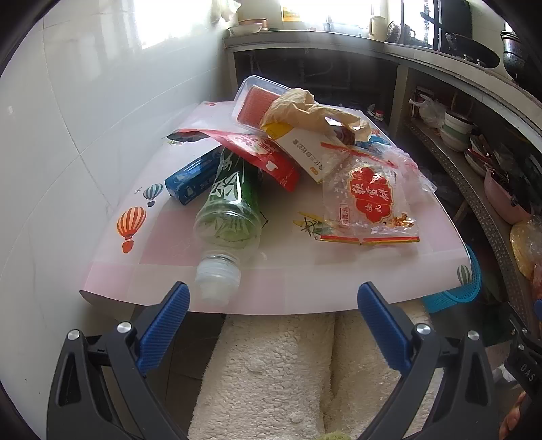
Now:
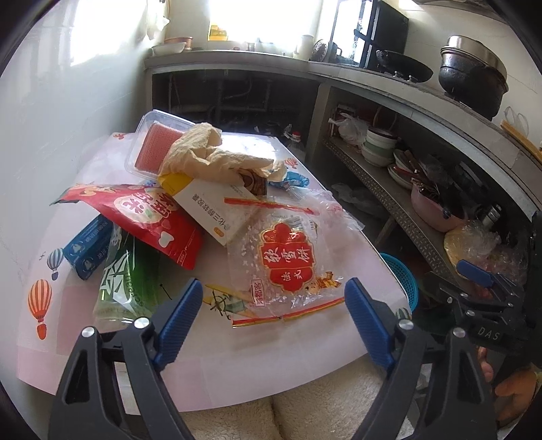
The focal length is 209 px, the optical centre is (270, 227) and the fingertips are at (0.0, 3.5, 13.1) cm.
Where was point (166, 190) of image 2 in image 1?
[269, 135]
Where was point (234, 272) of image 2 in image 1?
[325, 199]
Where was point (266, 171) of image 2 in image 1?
[354, 127]
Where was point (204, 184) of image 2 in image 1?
[303, 132]
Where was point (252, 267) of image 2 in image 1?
[341, 194]
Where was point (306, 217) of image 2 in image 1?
[387, 167]
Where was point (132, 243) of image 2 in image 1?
[242, 167]
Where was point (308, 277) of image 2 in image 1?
[387, 213]
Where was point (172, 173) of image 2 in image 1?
[276, 122]
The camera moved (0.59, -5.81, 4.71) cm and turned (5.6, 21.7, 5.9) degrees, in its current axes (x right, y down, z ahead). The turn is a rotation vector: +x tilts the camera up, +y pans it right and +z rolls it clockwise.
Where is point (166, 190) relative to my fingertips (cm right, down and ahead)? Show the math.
Same point in image 1: (269, 135)
Lens distortion: too large to triangulate
Estimated depth ≈ 23.8 cm
Right of the camera ≈ -13.2 cm
Down from the camera ≈ -4.7 cm
From the fingertips = (right, down, depth) − fingertips = (-13.2, -4.7, 23.8) − (0.0, 3.5, 13.1) = (-13.2, -8.2, 10.7) cm
Between the fingers? no
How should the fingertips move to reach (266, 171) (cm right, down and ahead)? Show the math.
Same point in image 1: (354, 127)
Lens distortion: too large to triangulate
Estimated depth ≈ 26.4 cm
Right of the camera ≈ -0.5 cm
Down from the camera ≈ -7.3 cm
From the fingertips = (right, down, depth) − fingertips = (-0.5, -7.3, 26.4) − (0.0, 3.5, 13.1) = (-0.5, -10.8, 13.3) cm
Between the fingers? no
